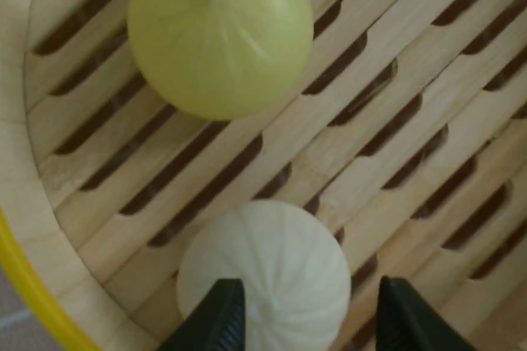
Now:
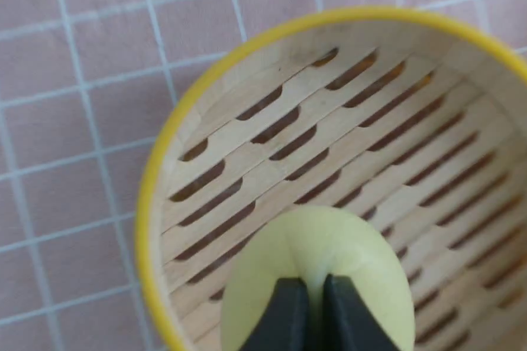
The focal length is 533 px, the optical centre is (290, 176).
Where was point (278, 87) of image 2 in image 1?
out of view
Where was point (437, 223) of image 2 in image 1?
[467, 53]
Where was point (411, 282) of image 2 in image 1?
[431, 150]
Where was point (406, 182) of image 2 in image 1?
out of view
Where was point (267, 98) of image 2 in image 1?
out of view
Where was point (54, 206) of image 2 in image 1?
out of view
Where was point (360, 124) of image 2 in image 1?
out of view
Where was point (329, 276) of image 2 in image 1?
on the gripper
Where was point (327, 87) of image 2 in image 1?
out of view
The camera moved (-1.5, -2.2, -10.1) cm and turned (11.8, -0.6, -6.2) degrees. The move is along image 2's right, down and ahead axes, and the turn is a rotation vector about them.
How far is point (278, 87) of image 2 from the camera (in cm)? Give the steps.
Match in image 1: out of view, so can't triangulate
Estimated depth ≈ 27.9 cm
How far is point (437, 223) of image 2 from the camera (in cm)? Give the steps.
Match in image 1: (467, 53)
Lens distortion: small
Without the rotation = (467, 53) rotated by (-11.8, 0.6, 6.2) degrees = (475, 184)
Parallax in y = 184 − 223 = -39 px
Pixels from centre = 184 − 176 = 8 px
Depth = (focal length × move down − pixels from centre × move ahead) ÷ parallax = (533 × (-2.2) − 8 × (-10.1)) ÷ (-39) = (-1172.6 − (-80.8)) ÷ (-39) = -1091.8 ÷ (-39) = 28.0 cm
